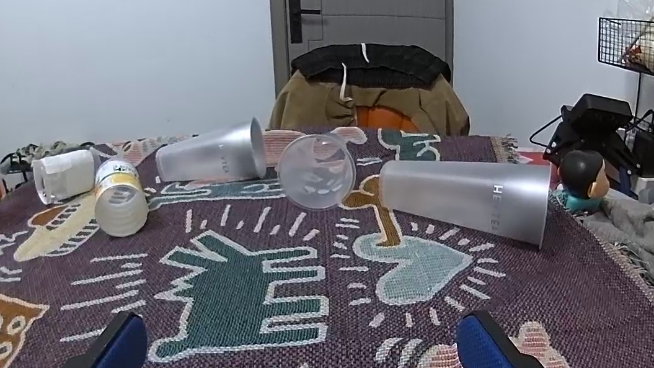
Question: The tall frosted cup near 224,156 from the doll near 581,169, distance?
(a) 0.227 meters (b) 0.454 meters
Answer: (b) 0.454 meters

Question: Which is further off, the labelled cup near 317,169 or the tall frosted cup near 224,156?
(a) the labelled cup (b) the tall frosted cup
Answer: (b) the tall frosted cup

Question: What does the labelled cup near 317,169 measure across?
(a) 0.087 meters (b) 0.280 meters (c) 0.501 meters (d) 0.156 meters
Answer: (a) 0.087 meters

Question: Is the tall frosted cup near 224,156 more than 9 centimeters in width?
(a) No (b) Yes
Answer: (a) No

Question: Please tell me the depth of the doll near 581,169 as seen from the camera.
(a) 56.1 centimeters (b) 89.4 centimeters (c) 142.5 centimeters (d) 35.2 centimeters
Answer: (d) 35.2 centimeters

